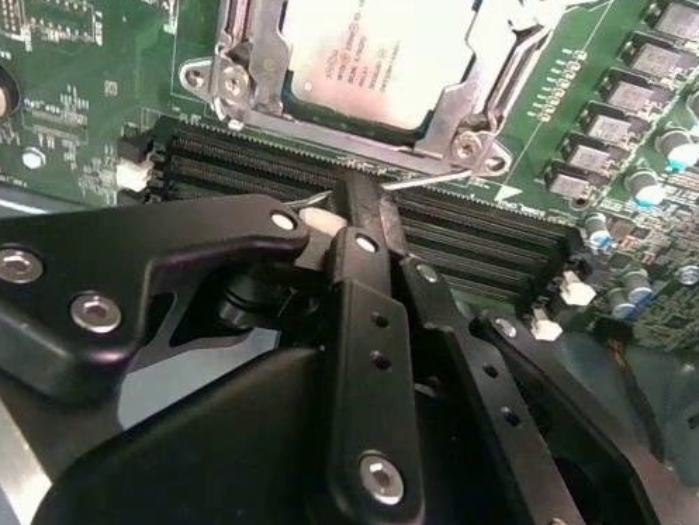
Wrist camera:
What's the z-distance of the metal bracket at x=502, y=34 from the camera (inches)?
5.6 inches or so.
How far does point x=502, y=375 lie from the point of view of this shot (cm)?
9.8 centimeters or so.
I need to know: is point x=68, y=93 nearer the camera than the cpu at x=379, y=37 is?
No.
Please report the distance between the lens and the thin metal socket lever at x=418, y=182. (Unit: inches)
Estimated at 7.1 inches.
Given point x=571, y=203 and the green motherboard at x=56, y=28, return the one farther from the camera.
I think point x=571, y=203.
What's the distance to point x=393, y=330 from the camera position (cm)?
Roughly 9.2 centimeters from the viewpoint.
